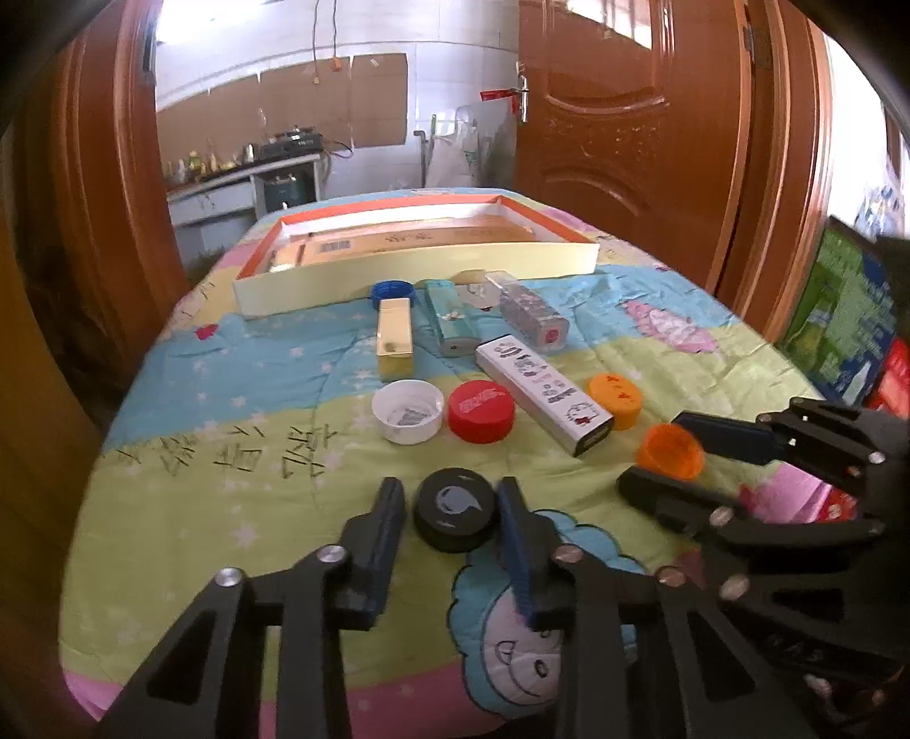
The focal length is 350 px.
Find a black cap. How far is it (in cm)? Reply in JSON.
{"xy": [456, 503], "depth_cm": 11.3}
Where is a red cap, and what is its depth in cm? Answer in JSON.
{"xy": [482, 406], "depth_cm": 14.9}
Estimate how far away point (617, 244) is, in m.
0.393
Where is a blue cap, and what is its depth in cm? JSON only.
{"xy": [390, 288], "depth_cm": 23.8}
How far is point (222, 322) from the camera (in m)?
0.224
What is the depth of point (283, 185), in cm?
139.2
